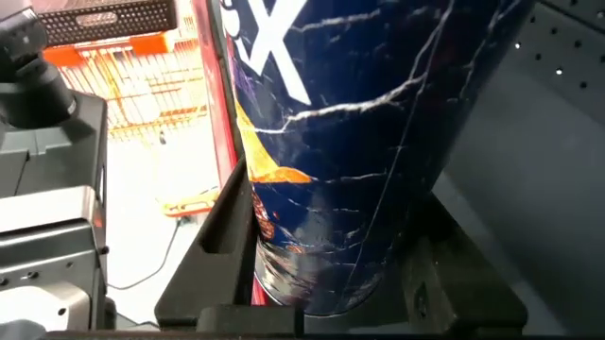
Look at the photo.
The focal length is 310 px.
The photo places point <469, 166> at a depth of 25 centimetres.
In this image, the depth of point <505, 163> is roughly 25 centimetres.
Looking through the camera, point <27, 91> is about 37 centimetres away.
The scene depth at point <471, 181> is 24 centimetres.
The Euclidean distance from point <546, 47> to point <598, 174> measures 13 centimetres.
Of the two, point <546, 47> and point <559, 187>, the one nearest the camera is point <559, 187>.
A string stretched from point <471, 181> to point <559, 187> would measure 6 centimetres.
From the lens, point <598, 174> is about 24 centimetres away.
